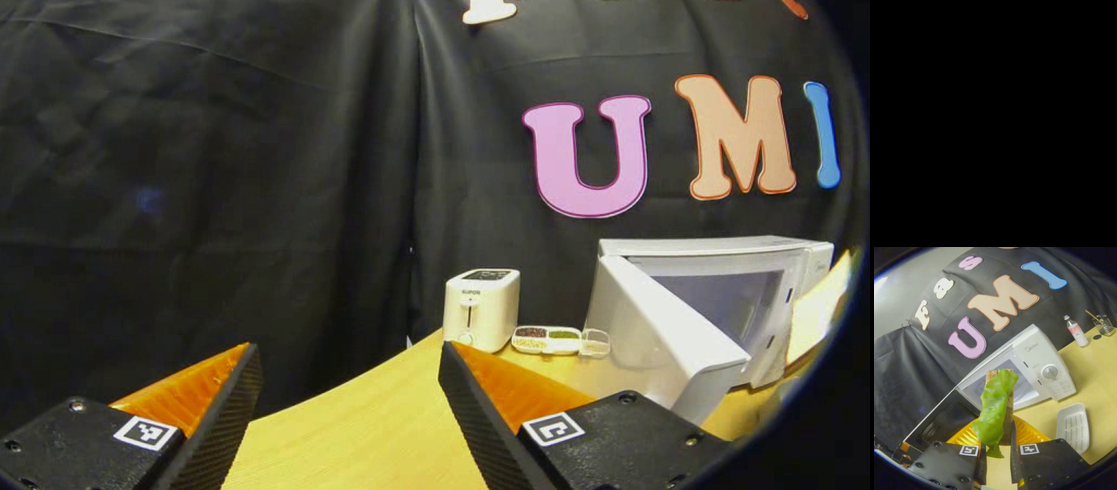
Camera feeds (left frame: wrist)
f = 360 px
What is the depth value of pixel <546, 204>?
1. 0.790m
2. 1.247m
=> 1
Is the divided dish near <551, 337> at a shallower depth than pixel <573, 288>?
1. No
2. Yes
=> 2
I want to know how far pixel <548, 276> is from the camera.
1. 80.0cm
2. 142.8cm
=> 1
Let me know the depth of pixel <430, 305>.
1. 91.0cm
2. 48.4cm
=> 1
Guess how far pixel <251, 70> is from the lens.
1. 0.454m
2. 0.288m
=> 1
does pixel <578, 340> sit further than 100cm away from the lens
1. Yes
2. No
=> 2
